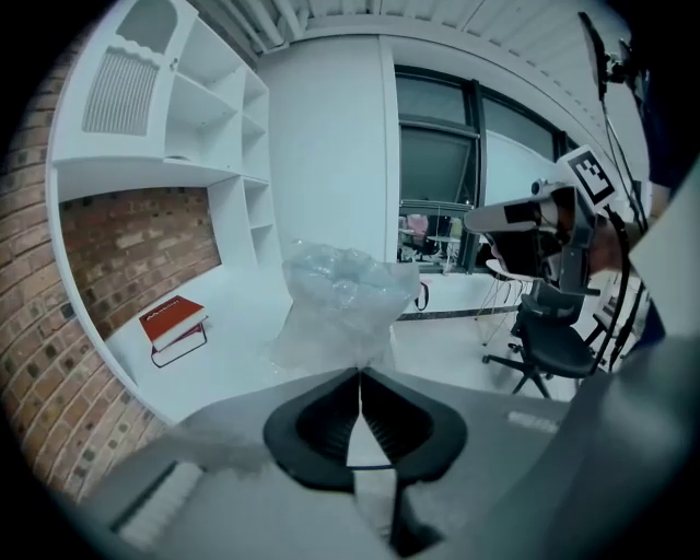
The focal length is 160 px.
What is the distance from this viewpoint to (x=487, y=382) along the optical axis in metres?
0.875

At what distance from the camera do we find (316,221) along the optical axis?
3.900 ft

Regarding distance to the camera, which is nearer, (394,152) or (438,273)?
(394,152)

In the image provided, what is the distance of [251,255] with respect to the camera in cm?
72.6

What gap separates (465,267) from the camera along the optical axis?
166.5cm

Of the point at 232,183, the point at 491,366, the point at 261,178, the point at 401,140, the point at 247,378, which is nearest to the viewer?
the point at 247,378

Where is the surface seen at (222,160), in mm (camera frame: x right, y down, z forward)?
(-594, -556, 521)

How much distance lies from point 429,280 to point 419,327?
468 millimetres

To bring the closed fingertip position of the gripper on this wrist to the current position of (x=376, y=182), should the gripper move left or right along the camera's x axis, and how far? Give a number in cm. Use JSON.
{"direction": "right", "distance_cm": 15.5}

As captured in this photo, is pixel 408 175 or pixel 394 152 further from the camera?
pixel 408 175

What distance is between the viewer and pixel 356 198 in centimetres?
112.7

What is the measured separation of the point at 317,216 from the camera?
1172mm

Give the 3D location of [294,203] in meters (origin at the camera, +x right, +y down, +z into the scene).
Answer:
(-0.446, -0.595, 1.127)

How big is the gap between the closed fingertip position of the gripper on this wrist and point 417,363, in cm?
123.3

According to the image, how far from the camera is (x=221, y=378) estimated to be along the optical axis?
25.7 cm

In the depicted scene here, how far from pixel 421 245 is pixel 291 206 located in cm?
130.3

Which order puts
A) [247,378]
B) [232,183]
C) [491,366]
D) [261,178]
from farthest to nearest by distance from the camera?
[491,366], [261,178], [232,183], [247,378]

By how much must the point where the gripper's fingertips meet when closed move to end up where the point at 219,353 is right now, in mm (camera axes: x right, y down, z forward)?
(-334, 118, 205)

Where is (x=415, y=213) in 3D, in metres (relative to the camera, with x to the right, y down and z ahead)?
(0.563, -0.645, 1.413)

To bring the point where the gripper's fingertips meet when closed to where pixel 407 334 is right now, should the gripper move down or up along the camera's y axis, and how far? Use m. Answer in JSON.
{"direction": "down", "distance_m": 0.403}

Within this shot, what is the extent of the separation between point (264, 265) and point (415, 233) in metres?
1.394

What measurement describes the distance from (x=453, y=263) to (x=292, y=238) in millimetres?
1723

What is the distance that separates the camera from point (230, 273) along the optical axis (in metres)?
0.747

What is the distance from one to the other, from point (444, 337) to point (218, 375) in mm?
1556

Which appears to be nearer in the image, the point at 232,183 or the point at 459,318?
the point at 232,183

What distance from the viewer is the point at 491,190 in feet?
4.249

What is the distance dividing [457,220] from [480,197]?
1.100 feet
